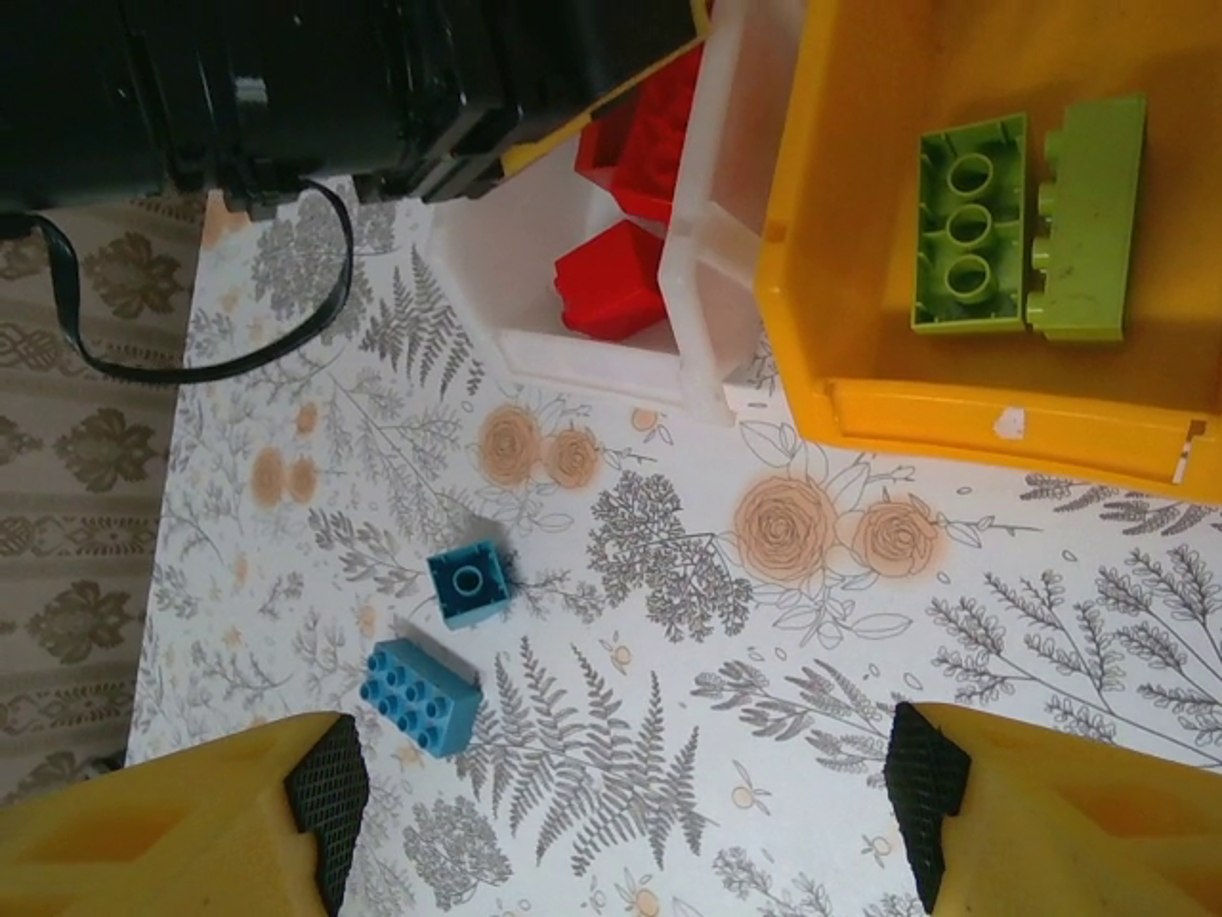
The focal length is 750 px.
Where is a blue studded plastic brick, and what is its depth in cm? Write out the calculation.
Location: (413, 688)
Edge pixels: (399, 726), (442, 665)
Size in pixels = sqrt((442 - 399)**2 + (726 - 665)**2) = 75 px
Real size ~ 3.6 cm
Distance = focal length * real size / size in pixels = 750 * 3.6 / 75 = 36.0 cm
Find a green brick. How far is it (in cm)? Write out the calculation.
Location: (1089, 201)
Edge pixels: (1071, 340), (1098, 101)
Size in pixels = sqrt((1098 - 1071)**2 + (340 - 101)**2) = 241 px
Real size ~ 6.6 cm
Distance = focal length * real size / size in pixels = 750 * 6.6 / 241 = 20.5 cm
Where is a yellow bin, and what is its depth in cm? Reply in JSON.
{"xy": [1127, 415], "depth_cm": 18.5}
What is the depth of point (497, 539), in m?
0.367
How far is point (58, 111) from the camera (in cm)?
14.6
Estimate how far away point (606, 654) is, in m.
0.324
